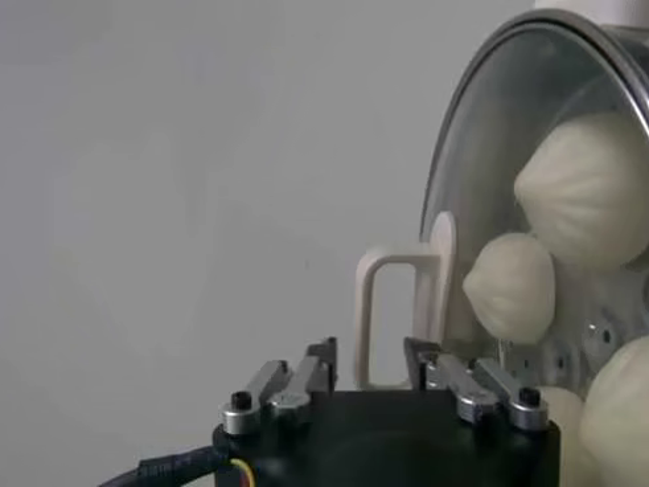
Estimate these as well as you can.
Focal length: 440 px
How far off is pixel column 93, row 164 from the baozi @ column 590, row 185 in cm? 55.7 centimeters.
